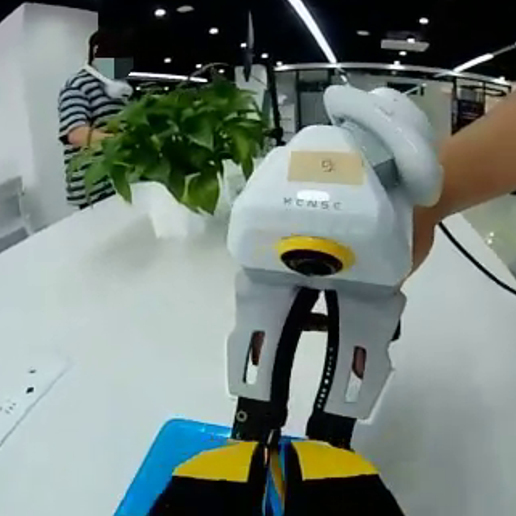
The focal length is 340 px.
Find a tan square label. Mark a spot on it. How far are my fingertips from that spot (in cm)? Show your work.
Where the fingertips would meet: pixel (281, 447), depth ≈ 11.6 cm
Tan square label: pixel (341, 167), depth ≈ 10.6 cm
Forward = object depth - fingertip depth = 10.6 - 11.6 = -1.0 cm
Right of the fingertips ≈ 2.0 cm
Down from the fingertips ≈ -9.8 cm
Straight-line distance = sqrt(forward^2 + right^2 + down^2) = sqrt((-1.0)^2 + 2.0^2 + (-9.8)^2) = 10.1 cm
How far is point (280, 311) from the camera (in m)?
0.17
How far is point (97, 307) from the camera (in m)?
0.44
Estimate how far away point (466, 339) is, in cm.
33.2
